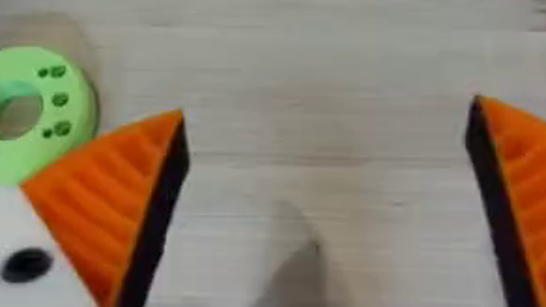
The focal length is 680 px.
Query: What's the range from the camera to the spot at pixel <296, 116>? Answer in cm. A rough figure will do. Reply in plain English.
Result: 41 centimetres or so.
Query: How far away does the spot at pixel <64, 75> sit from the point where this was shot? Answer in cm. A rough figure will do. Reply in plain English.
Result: Roughly 41 centimetres from the viewpoint.
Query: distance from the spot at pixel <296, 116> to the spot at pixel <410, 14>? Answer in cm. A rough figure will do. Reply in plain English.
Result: My estimate is 10 centimetres.
